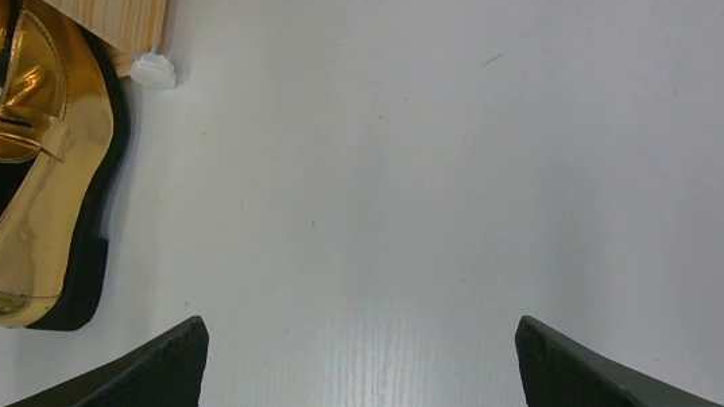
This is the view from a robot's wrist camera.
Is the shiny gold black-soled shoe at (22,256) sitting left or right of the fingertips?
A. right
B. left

B

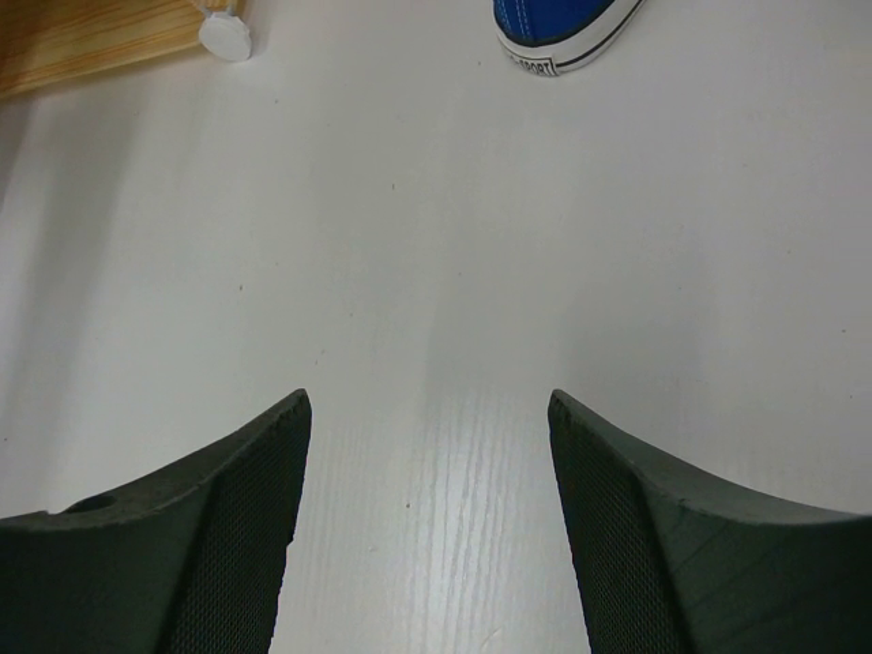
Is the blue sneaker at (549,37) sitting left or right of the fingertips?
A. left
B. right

B

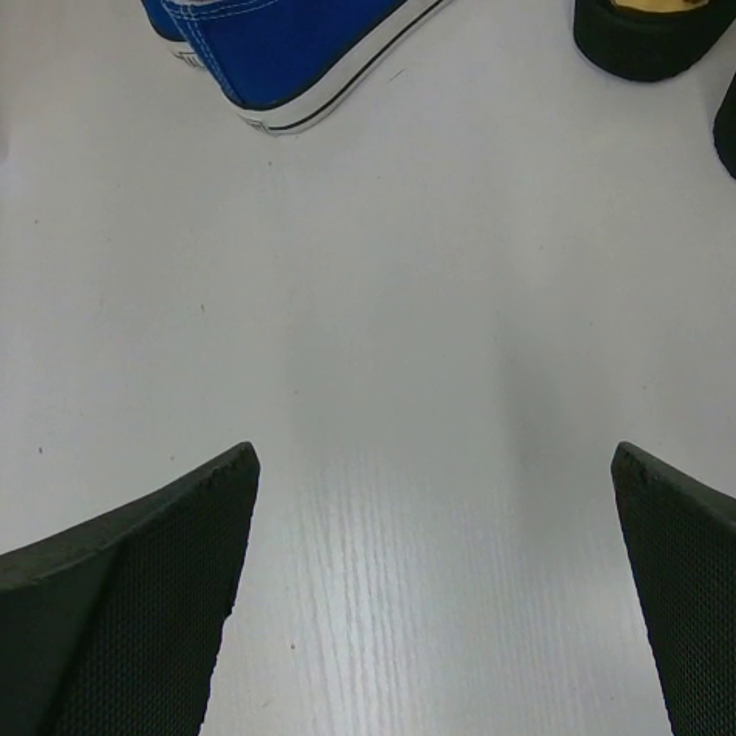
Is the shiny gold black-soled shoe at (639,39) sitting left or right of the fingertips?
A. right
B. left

A

